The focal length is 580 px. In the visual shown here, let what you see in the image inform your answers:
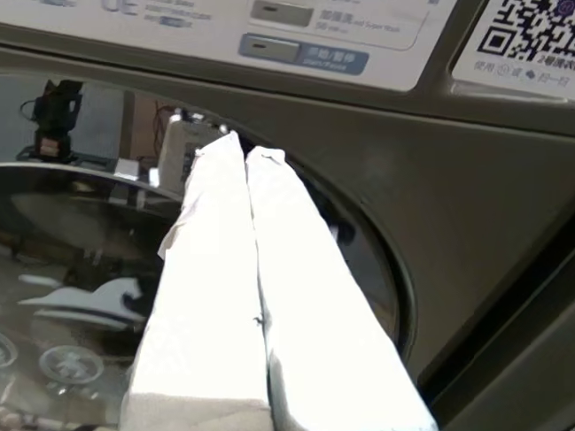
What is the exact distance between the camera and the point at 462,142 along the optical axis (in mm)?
345

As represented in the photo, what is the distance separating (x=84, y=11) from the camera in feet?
0.848

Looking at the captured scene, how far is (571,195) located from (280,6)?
0.230 m

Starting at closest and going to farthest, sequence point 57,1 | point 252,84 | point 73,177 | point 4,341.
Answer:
point 57,1
point 252,84
point 73,177
point 4,341

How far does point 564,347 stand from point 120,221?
36.2cm

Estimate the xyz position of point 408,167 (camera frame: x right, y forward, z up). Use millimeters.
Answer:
(69, 356, 29)

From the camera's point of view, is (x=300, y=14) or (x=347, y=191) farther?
(x=347, y=191)

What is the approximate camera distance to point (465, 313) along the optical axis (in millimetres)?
474

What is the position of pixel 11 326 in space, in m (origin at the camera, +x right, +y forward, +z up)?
(-0.240, 0.469, -0.097)

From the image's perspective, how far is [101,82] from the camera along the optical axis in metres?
0.291

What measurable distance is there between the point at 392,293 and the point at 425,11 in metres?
0.227

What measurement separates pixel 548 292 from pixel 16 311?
429 millimetres

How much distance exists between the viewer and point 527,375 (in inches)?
20.87

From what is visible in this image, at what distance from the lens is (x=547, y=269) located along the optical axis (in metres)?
0.487

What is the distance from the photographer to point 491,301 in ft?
1.543

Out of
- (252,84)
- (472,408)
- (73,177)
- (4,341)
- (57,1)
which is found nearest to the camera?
(57,1)

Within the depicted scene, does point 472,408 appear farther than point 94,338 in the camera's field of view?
Yes

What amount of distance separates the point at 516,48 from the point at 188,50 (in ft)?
0.540

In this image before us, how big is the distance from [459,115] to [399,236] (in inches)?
3.92

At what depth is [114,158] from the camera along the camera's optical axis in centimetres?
33.8

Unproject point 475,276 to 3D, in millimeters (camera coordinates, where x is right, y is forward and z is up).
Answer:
(130, 439, -43)

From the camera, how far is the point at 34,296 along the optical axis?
44.3cm

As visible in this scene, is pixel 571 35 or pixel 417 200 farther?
pixel 417 200
